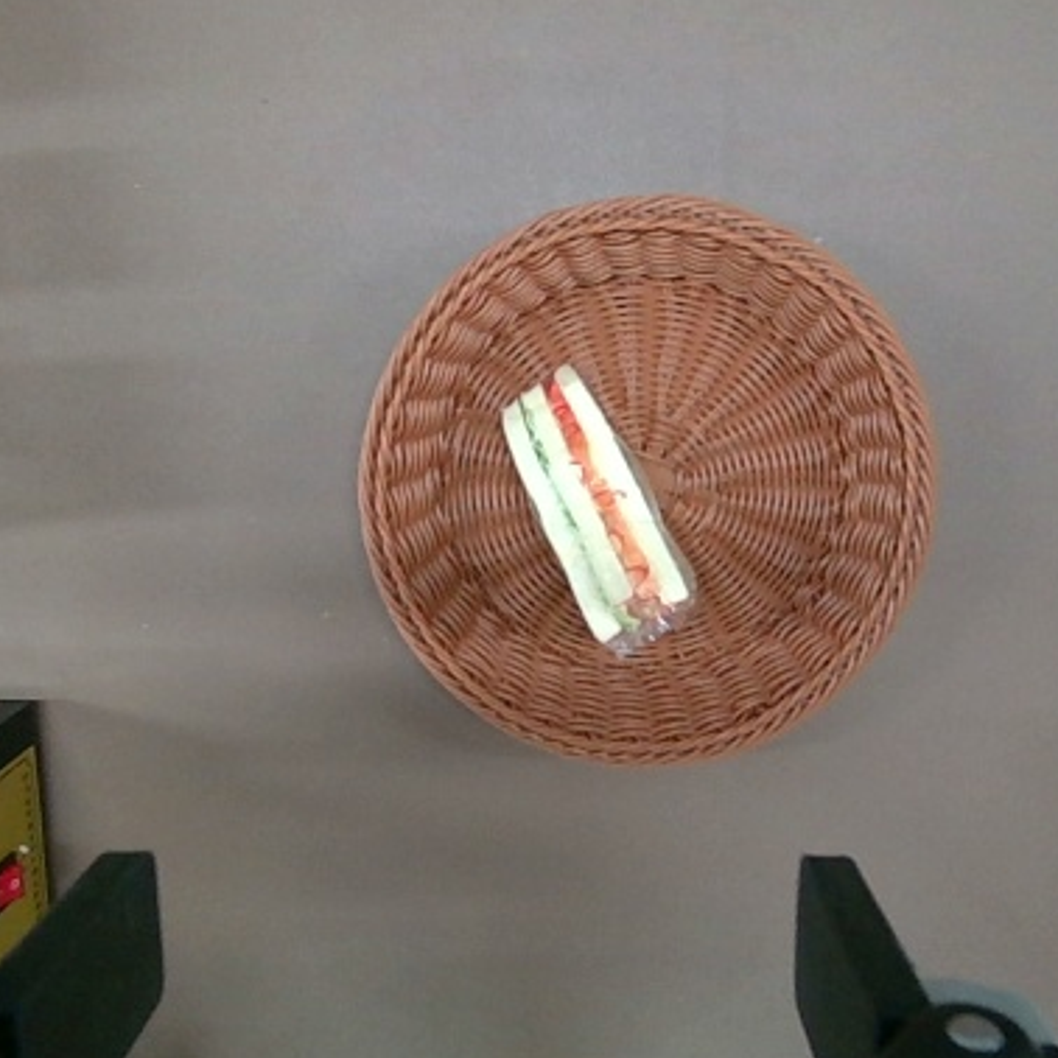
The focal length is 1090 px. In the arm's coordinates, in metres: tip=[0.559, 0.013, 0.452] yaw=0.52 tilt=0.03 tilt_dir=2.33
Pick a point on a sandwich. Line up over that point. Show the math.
Sandwich: at (625, 566)
Going straight down, the gripper lands at: (543, 526)
Gap right in the picture ≈ 0.039 m
Gap up in the picture ≈ -0.015 m
Picture right, in the arm's axes = (cos(yaw), sin(yaw)) = (cos(0.52), sin(0.52)) = (0.868, 0.497)
Picture up, in the arm's axes = (-sin(yaw), cos(yaw)) = (-0.497, 0.868)
Move = gap right × picture right + gap up × picture up = 0.039 × (0.868, 0.497) + (-0.015) × (-0.497, 0.868) = (0.041, 0.006) m
Target = tip + move = (0.559, 0.013) + (0.041, 0.006) = (0.600, 0.019) m
Distance to move = √(0.041² + 0.006²) = 0.041 m
Lined up already (within 0.02 m)? 0.041 ≥ 0.02, so no
